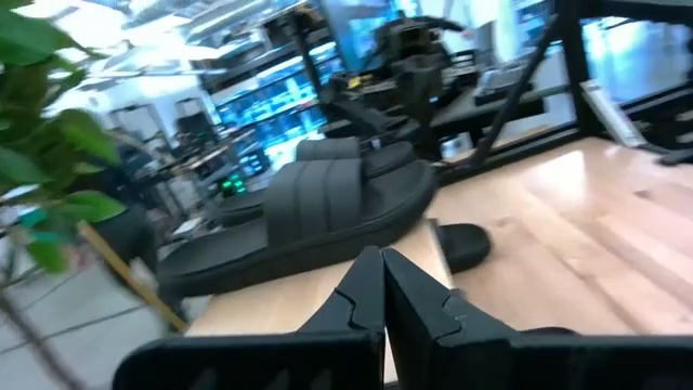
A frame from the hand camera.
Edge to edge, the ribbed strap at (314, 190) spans 7.6 cm.
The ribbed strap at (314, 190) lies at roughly 27.0 cm from the camera.
